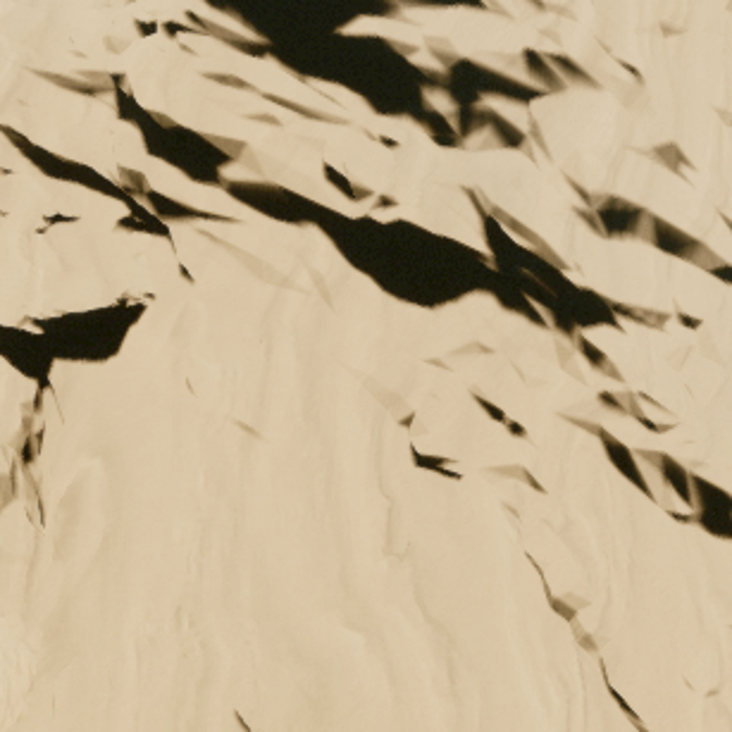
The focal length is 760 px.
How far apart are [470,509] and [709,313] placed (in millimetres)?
6793

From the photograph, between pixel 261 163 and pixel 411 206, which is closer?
pixel 411 206

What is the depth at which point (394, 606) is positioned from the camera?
53.2 ft

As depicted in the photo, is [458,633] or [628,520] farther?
[628,520]

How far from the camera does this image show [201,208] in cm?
1892

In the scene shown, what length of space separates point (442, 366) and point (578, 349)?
3.18 metres

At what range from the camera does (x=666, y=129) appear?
49.9 ft

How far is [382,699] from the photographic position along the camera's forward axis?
14.8 meters

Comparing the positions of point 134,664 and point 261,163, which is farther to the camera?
point 261,163

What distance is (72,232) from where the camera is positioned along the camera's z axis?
20.4 meters

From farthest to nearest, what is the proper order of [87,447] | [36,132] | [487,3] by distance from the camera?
1. [36,132]
2. [87,447]
3. [487,3]

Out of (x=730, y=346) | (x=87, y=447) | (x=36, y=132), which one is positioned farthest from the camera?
(x=36, y=132)

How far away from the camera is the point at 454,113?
641 inches

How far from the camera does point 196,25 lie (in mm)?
18049

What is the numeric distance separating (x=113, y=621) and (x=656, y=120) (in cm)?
1438

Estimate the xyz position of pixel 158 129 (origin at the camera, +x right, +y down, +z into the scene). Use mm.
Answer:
(-4967, -5863, 18882)

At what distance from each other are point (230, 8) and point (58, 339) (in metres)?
8.81

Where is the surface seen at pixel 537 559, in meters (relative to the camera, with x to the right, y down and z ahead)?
(3.77, 4.02, 16.77)

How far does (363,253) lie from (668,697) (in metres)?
11.5

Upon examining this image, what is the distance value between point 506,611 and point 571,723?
227cm

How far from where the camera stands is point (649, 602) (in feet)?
53.2

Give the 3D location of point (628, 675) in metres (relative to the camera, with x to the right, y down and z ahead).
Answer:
(5.38, 6.12, 15.88)

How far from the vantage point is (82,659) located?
48.9 ft
